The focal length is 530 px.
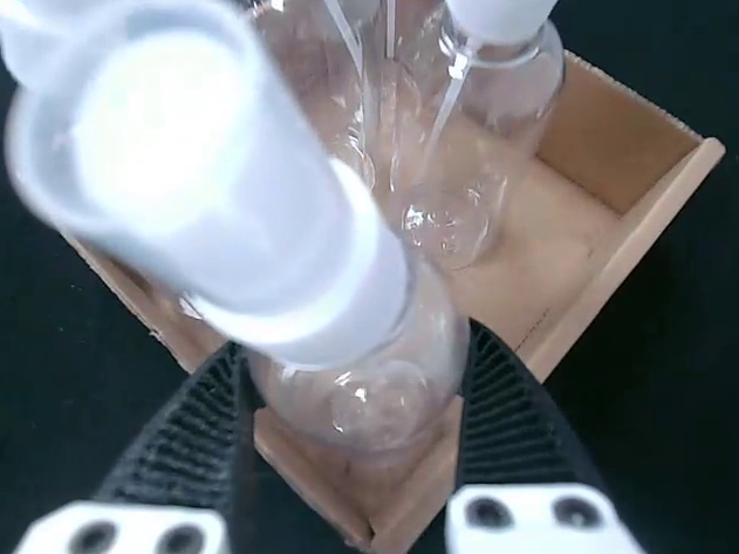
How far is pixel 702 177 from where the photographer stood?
15.3cm

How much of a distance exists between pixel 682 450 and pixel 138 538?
16.7 centimetres

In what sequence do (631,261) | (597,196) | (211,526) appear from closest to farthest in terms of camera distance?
(211,526) < (631,261) < (597,196)

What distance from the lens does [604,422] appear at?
17.7cm

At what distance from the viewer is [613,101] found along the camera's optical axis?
0.171 meters

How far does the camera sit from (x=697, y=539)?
6.44 inches

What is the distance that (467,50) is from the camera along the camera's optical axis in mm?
116

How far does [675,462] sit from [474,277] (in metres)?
0.087

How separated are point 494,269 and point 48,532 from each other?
0.513 ft

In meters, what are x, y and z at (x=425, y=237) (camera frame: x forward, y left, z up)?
(0.197, -0.021, 0.015)

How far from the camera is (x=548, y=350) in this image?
0.440 ft

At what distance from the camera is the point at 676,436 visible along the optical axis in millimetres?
175

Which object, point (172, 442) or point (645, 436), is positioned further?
point (645, 436)

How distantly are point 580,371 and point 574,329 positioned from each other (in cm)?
5.4

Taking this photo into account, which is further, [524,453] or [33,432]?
[33,432]

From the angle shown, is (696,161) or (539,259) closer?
(696,161)

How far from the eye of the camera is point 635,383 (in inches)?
7.13

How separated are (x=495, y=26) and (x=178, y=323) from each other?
138 mm

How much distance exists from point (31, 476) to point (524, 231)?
0.193 meters

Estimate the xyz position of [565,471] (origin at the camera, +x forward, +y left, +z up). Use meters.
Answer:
(0.087, -0.031, -0.031)

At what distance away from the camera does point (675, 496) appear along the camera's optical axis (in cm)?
16.8

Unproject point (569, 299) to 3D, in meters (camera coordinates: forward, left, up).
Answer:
(0.155, -0.058, -0.006)

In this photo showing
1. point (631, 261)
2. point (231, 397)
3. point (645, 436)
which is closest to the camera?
point (231, 397)
